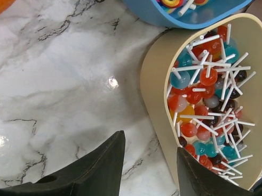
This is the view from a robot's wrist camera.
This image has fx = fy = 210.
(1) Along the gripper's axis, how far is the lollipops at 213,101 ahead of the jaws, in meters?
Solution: 0.057 m
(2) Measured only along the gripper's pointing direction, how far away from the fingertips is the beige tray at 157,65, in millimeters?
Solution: 33 mm
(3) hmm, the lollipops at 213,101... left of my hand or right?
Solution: right
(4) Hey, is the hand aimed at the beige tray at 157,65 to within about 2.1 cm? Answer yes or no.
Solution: no
